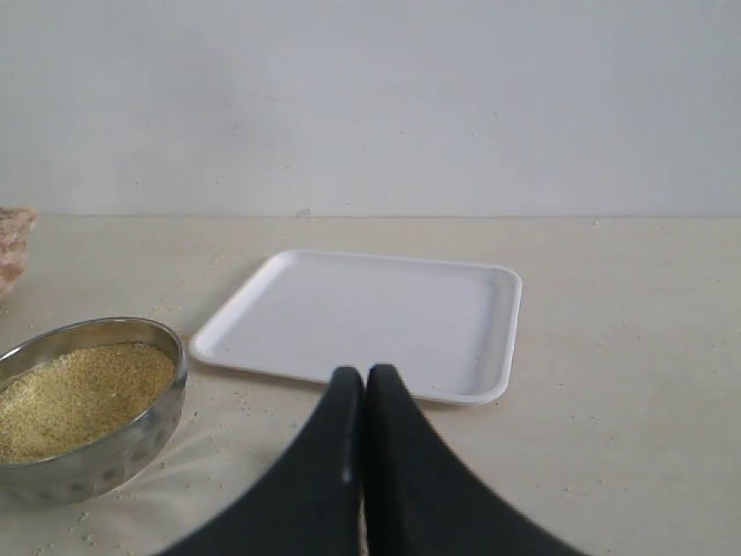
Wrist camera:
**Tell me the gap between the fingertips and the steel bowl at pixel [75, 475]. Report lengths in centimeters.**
26.6 centimeters

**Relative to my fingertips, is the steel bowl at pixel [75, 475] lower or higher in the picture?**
lower

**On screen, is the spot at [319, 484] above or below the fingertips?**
below

